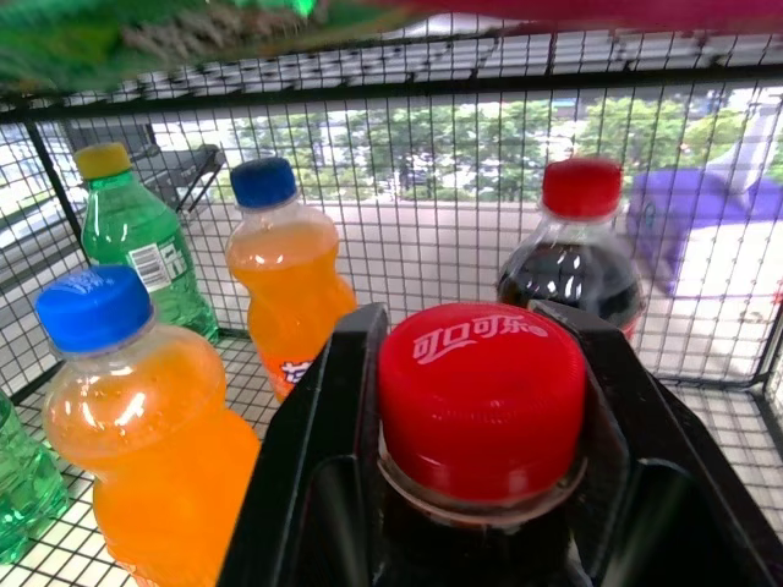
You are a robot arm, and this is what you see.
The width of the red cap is 1 inch.
